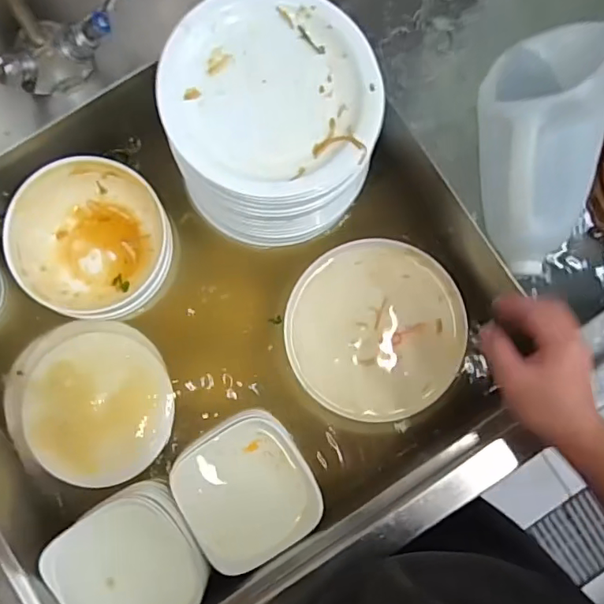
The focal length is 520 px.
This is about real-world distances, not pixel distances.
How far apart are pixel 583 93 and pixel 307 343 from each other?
1.325 ft

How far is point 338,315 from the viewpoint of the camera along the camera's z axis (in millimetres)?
679

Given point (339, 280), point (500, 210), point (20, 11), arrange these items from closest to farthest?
point (20, 11) < point (500, 210) < point (339, 280)

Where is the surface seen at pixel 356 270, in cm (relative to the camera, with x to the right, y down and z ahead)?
(7.1, -3.9, 69.5)

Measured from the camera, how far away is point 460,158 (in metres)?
0.676

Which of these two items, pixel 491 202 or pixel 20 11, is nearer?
pixel 20 11

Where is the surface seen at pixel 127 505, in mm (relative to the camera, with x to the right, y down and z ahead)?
(-200, 234, 564)

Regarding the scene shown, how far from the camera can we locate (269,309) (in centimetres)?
70.0

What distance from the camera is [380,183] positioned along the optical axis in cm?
72.7

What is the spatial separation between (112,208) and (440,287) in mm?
435

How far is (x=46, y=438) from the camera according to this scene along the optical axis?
630mm

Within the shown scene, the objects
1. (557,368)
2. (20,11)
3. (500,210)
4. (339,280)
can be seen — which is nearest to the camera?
(557,368)

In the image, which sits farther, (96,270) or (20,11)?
(96,270)

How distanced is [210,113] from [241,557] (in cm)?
49.3

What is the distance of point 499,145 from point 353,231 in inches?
9.10

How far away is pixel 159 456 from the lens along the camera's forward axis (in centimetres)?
62.6

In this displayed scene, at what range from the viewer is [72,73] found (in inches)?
22.93

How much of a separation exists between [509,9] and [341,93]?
32.8 centimetres

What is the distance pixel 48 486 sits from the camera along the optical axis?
61.7 cm

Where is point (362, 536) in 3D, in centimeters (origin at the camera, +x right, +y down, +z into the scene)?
(5.9, 23.3, 49.2)

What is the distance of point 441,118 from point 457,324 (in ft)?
0.851

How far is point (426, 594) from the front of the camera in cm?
32.0

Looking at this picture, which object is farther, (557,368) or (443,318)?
(443,318)
